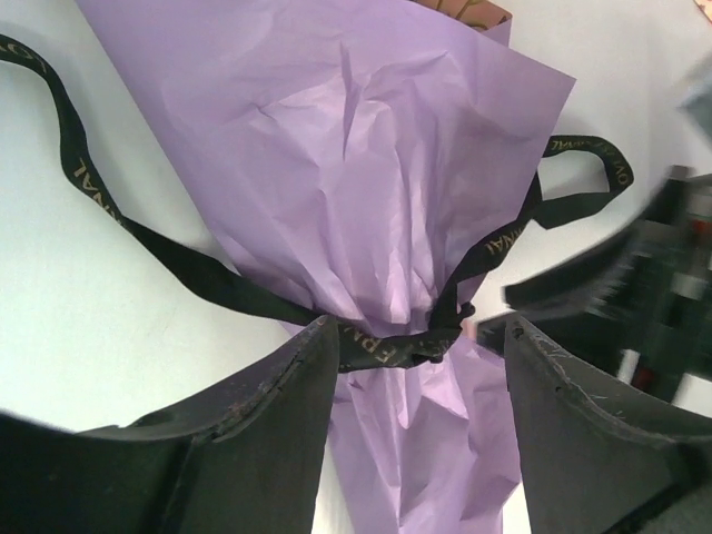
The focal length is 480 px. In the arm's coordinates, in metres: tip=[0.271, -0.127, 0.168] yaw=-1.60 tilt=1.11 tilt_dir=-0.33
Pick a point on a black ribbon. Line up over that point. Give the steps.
Black ribbon: pixel (386, 347)
Going straight down, the gripper lands at: (289, 333)
Error right in the image ≈ 0.028 m
Error up in the image ≈ -0.008 m
Image right, in the arm's axes = (cos(yaw), sin(yaw)) = (cos(-1.60), sin(-1.60)) = (-0.029, -1.000)
Image up, in the arm's axes = (-sin(yaw), cos(yaw)) = (1.000, -0.029)
Move = error right × image right + error up × image up = 0.028 × (-0.029, -1.000) + (-0.008) × (1.000, -0.029) = (-0.009, -0.028) m
Target = tip + move = (0.271, -0.127) + (-0.009, -0.028) = (0.262, -0.155) m
Distance to move = √((-0.009)² + (-0.028)²) = 0.029 m
Lined up before moving (within 0.02 m)? 0.029 ≥ 0.02, so no
